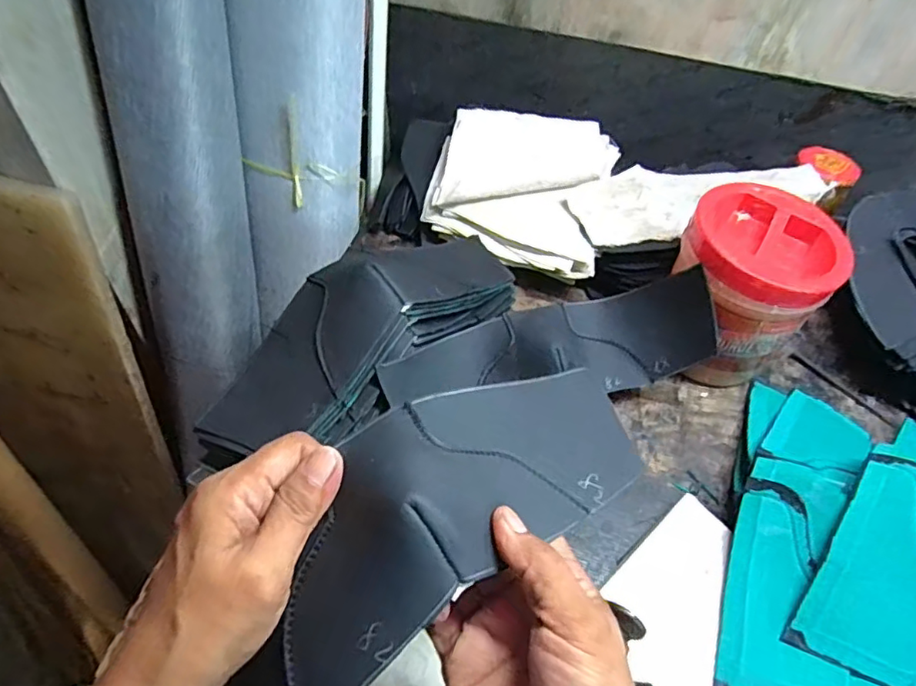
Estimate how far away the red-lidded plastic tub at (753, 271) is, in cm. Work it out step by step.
Opposite edges: (741, 182), (741, 384)
Physical size ≈ 17.5 cm
Size in the image = 384 - 182 = 202 px
Focal length ≈ 590 px
Distance = focal length × physical size / size in the image = 590 × 17.5 / 202 = 51.1 cm
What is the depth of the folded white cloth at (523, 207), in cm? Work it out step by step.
Opposite edges: (421, 214), (594, 252)
Physical size ≈ 19.0 cm
Size in the image = √((594 - 421)² + (252 - 214)²) = 177 px
Distance = focal length × physical size / size in the image = 590 × 19.0 / 177 = 63.3 cm
